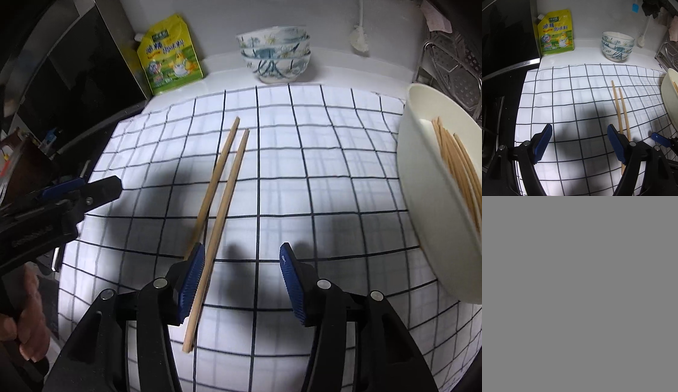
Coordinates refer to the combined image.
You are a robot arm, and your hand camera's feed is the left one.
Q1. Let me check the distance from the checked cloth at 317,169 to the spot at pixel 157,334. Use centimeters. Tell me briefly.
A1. The distance from the checked cloth at 317,169 to the spot at pixel 157,334 is 18.2 centimeters.

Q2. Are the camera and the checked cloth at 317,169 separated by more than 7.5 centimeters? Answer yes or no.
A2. Yes.

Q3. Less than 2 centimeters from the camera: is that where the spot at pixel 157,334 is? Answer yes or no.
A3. No.

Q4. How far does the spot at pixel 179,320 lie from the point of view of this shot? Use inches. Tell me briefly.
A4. The z-distance from the camera to the spot at pixel 179,320 is 2.5 inches.

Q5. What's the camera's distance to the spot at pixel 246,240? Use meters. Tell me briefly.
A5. The estimated depth of the spot at pixel 246,240 from the camera is 0.153 meters.

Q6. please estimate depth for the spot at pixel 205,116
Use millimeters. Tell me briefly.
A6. The estimated depth of the spot at pixel 205,116 from the camera is 239 millimeters.

